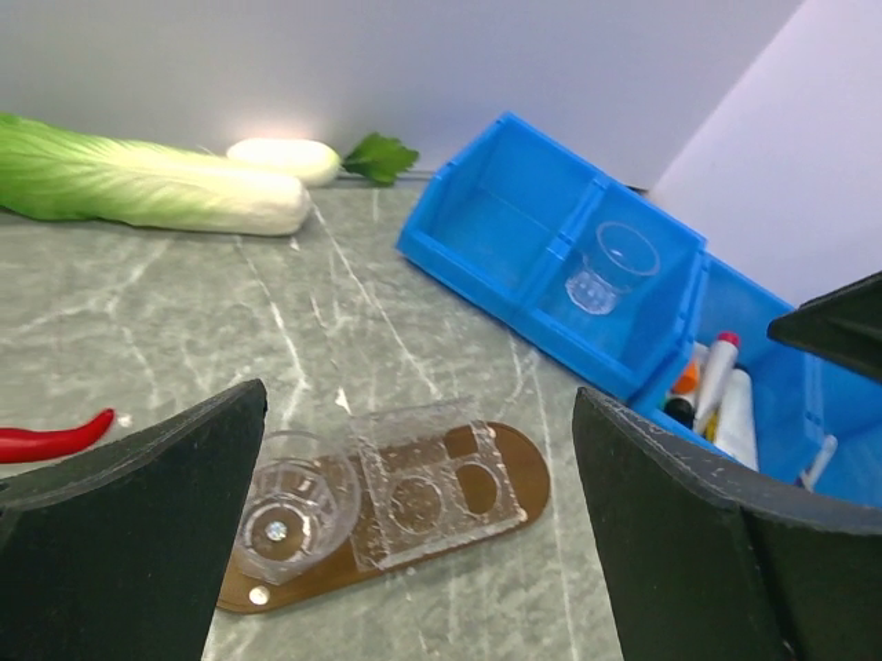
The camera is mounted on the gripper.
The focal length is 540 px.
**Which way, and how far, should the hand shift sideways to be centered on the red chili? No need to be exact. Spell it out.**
Twenty-two centimetres to the left.

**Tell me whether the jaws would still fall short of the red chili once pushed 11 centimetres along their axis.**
Nope.

